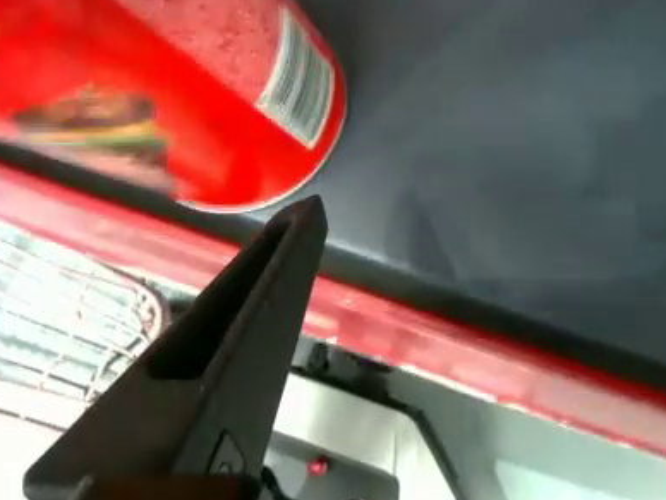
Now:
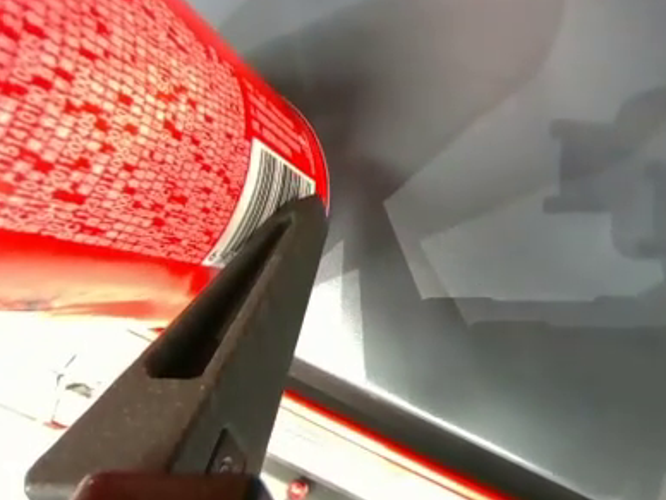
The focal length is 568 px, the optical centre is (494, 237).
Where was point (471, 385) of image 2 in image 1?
[389, 213]
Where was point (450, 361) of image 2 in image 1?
[370, 196]
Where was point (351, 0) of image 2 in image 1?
out of view
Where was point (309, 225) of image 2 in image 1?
on the gripper
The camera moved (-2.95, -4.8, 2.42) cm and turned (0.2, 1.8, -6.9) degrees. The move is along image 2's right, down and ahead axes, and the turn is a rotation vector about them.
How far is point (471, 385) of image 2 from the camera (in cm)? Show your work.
Match in image 1: (389, 213)
Lens distortion: small
With the camera's turn undone = (389, 213) rotated by (-0.2, -1.8, 6.9) degrees = (374, 201)
Shift in y = 201 - 385 = -184 px
Pixels from centre = 201 - 237 = -36 px
Depth = (focal length * move down - pixels from centre * move ahead) / shift = (568 * (-4.8) - (-36) * 2.42) / (-184) = (-2726.4 - (-87.12)) / (-184) = -2639.28 / (-184) = 14.3 cm
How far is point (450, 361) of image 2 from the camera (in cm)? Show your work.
Match in image 1: (370, 196)
Lens distortion: small
With the camera's turn undone = (370, 196) rotated by (-0.2, -1.8, 6.9) degrees = (357, 182)
Shift in y = 182 - 361 = -179 px
Pixels from centre = 182 - 237 = -55 px
Depth = (focal length * move down - pixels from centre * move ahead) / shift = (568 * (-4.8) - (-55) * 2.42) / (-179) = (-2726.4 - (-133.1)) / (-179) = -2593.3 / (-179) = 14.5 cm
